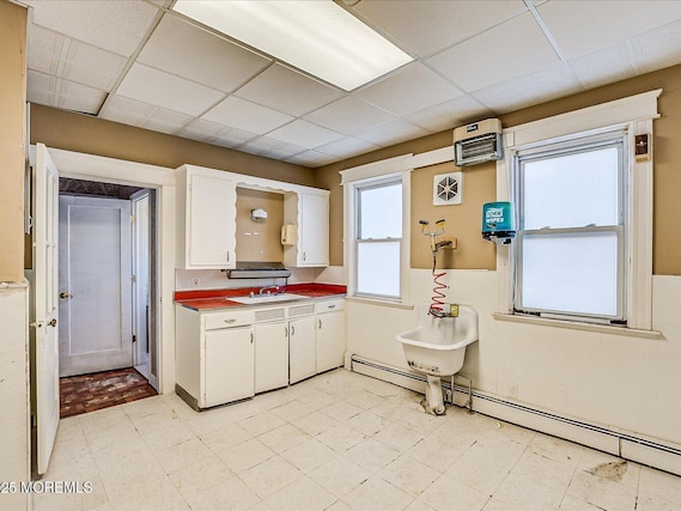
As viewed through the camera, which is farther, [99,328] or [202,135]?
[99,328]

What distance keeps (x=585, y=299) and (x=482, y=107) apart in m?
1.76

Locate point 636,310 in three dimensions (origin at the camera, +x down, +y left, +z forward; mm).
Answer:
(380, -2038, 2309)

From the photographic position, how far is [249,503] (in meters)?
2.00

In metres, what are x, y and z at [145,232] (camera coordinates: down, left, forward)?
(-0.29, 2.45, 4.49)

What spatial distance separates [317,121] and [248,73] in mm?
929

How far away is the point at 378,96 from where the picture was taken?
272 cm

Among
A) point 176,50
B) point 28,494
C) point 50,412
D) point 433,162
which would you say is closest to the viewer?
point 28,494

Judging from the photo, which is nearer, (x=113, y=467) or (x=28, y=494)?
(x=28, y=494)

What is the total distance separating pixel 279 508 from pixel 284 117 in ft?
9.54

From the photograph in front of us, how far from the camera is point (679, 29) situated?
1.84 m

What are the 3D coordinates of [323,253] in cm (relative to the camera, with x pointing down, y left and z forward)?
(-3, 21, 461)

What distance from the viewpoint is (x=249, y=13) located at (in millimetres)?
1834

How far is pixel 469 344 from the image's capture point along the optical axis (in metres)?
3.09

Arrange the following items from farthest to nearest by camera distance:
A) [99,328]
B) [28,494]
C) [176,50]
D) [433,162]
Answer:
[99,328]
[433,162]
[176,50]
[28,494]

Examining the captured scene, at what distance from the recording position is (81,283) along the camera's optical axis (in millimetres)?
4289

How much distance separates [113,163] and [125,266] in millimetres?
1743

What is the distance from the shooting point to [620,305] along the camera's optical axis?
8.01 feet

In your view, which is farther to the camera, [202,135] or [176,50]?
[202,135]

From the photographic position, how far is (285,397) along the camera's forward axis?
11.4 ft

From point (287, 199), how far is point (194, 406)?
2.54 m

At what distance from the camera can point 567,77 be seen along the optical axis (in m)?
2.36

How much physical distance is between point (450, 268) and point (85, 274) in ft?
13.9
